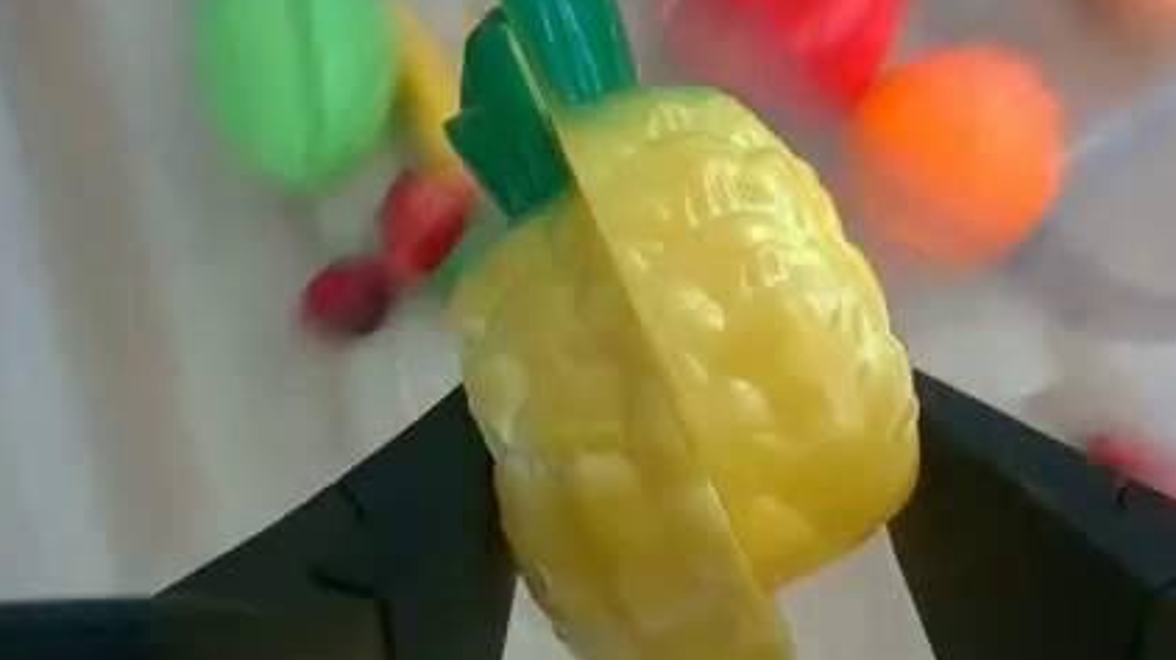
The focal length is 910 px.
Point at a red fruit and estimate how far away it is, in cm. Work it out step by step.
Pixel: (346, 299)
Opposite edges: (302, 297), (391, 297)
Size in the image = 391 - 302 = 89 px
True size: about 2.2 cm
Depth = focal length * true size / size in the image = 910 * 2.2 / 89 = 22.5 cm
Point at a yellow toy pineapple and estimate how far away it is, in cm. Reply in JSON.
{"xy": [686, 377], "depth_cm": 7.4}
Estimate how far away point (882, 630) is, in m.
0.226
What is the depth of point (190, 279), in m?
0.241
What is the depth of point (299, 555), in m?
0.063
